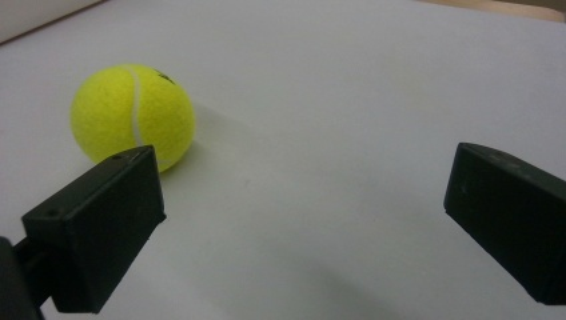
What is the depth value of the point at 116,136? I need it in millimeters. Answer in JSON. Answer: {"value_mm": 146}
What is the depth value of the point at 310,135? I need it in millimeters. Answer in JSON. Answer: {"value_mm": 207}
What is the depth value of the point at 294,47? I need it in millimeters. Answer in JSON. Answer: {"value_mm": 293}
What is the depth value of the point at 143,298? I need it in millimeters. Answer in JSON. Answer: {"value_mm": 139}
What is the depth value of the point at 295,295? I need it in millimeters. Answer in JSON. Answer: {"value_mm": 136}
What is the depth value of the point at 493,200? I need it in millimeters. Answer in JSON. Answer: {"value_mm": 74}
